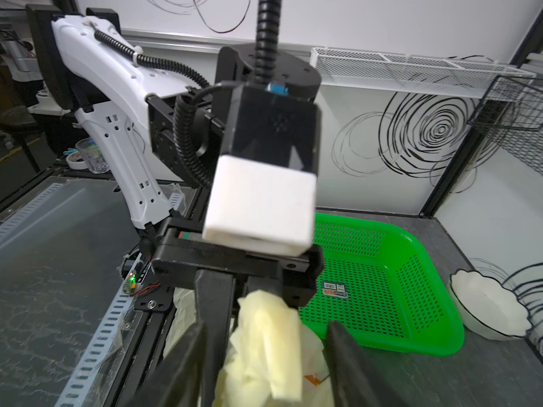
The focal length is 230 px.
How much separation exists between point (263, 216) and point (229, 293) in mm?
62

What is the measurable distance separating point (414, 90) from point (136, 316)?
0.709 m

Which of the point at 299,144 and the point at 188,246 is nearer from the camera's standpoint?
the point at 299,144

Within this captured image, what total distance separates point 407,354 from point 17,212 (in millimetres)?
982

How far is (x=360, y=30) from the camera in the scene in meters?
0.507

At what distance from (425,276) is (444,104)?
428 millimetres

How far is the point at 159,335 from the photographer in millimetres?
417

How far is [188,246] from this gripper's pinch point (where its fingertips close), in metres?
0.057

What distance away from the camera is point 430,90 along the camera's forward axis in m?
0.493

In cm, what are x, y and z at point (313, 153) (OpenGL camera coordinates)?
(1.2, 1.3, -6.4)

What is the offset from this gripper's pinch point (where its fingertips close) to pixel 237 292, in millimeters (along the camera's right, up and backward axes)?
(-18, 3, -33)

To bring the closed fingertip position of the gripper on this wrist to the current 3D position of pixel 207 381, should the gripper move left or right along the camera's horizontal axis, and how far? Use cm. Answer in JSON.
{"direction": "left", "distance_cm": 2.5}

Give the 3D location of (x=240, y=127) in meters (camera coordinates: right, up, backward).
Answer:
(-0.009, 0.020, -0.063)

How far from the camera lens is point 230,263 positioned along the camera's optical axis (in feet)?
0.392

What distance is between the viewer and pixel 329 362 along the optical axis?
0.303ft

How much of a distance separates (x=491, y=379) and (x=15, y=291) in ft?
3.004

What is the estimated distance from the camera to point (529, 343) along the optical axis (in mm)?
484

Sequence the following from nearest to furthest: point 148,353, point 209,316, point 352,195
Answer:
point 209,316 → point 148,353 → point 352,195

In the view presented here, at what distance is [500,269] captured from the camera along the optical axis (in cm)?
57.2

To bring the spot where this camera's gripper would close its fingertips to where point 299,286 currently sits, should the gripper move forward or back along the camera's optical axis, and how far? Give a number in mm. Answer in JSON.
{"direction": "forward", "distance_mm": 53}

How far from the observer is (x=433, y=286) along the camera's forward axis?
1.442 ft

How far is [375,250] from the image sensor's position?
0.572 meters

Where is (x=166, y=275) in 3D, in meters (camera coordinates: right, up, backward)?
(-0.059, -0.037, -0.125)

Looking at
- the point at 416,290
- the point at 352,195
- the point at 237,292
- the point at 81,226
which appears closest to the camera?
the point at 237,292

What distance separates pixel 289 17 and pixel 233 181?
57.0 cm

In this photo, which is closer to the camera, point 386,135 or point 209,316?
point 209,316
